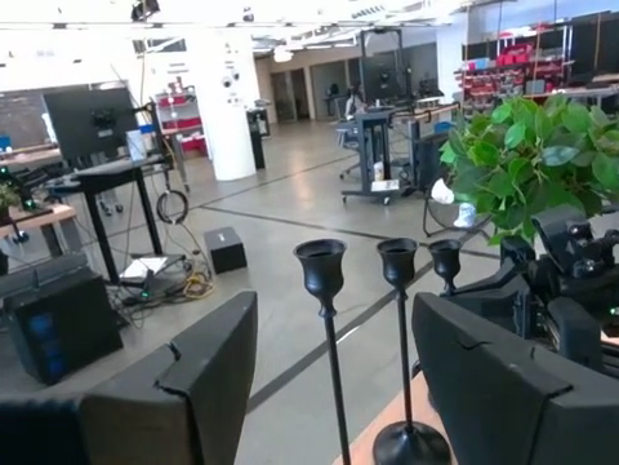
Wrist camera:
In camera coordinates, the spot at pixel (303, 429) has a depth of 172 cm.
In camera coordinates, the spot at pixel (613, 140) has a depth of 45 cm.
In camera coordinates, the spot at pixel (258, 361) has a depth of 220 cm.
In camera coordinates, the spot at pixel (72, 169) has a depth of 299 cm.
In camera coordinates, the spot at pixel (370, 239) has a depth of 347 cm.
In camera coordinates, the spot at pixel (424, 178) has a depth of 415 cm.
